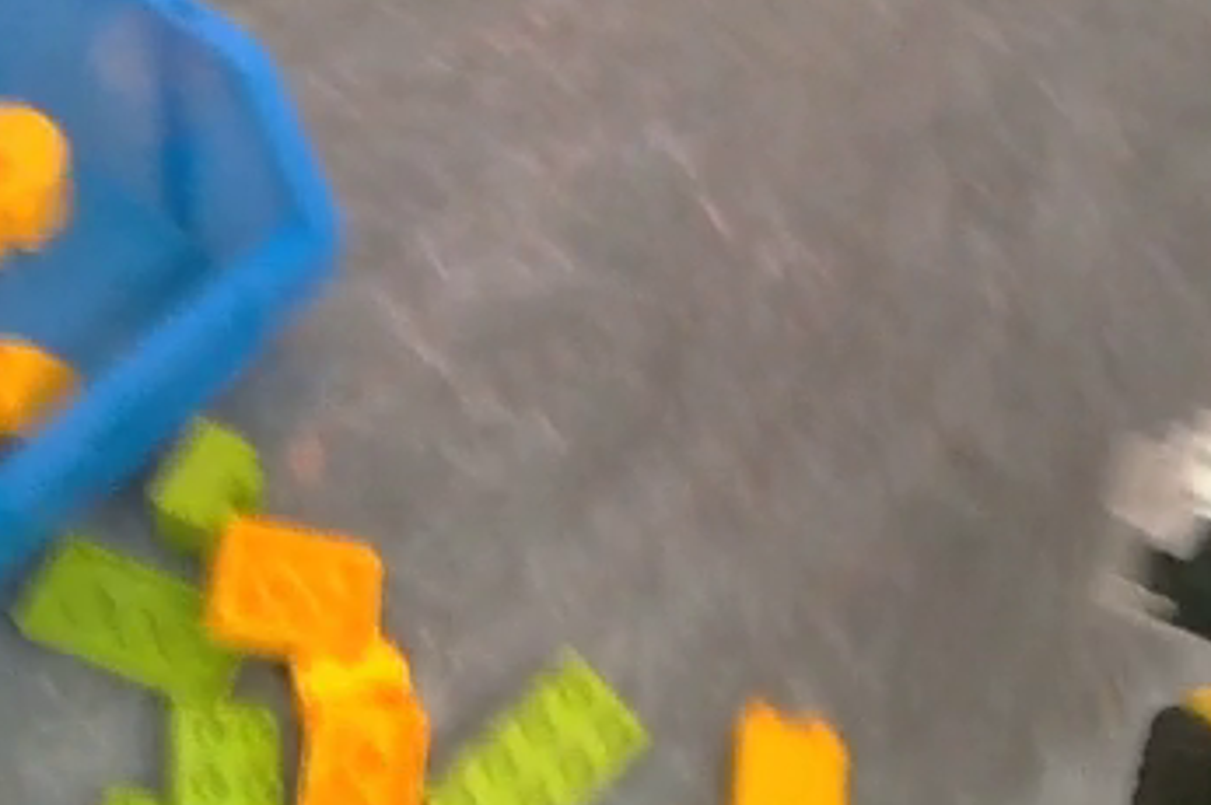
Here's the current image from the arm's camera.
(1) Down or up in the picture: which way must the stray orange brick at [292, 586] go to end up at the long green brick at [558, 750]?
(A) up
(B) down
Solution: B
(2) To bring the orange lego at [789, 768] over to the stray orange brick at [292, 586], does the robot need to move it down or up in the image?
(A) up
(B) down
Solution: A
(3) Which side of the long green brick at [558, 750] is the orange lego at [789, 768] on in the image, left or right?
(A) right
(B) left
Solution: A
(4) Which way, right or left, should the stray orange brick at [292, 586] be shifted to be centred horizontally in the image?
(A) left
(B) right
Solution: B
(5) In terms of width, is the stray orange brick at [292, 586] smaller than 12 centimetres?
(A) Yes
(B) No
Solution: A
